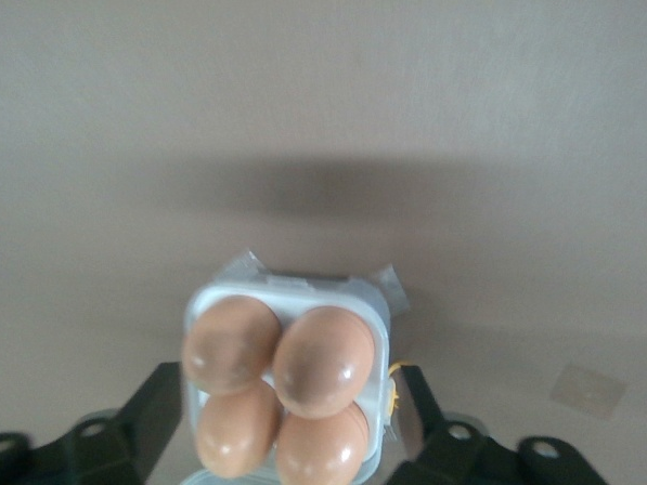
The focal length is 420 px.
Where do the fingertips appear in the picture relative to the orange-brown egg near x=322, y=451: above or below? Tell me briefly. In the picture, the fingertips are above the orange-brown egg near x=322, y=451.
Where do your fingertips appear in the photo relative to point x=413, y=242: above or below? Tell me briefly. In the photo, the fingertips are below point x=413, y=242.
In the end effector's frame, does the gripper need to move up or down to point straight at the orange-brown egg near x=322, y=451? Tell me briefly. Shift down.
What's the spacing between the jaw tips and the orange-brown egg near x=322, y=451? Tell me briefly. About 4.7 cm.
